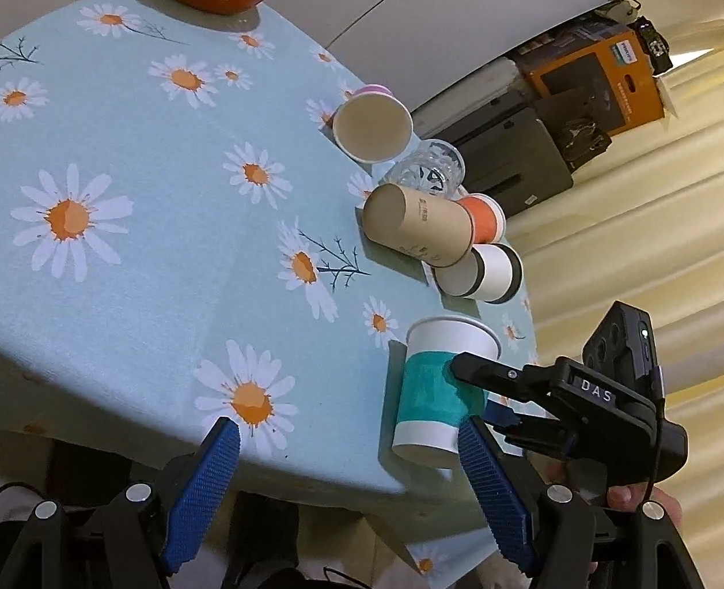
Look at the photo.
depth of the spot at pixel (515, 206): 130.3 centimetres
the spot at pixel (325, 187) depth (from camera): 28.7 centimetres
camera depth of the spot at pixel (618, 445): 15.5 centimetres
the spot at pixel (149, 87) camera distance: 18.5 centimetres
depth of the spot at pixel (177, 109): 19.8 centimetres
